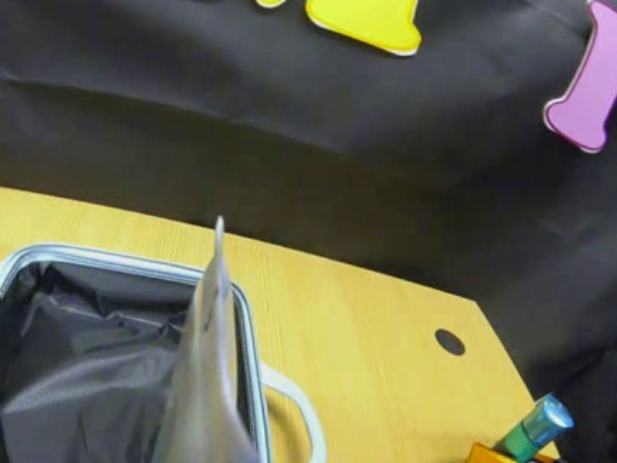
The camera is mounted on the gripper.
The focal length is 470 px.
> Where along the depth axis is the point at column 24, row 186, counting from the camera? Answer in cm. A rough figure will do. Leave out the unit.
52
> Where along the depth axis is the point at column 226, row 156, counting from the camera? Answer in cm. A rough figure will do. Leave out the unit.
56
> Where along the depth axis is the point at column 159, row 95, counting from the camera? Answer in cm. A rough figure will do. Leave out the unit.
50
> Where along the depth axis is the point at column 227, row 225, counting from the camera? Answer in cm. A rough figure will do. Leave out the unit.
62
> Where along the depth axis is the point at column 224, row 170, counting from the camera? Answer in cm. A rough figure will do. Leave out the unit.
57
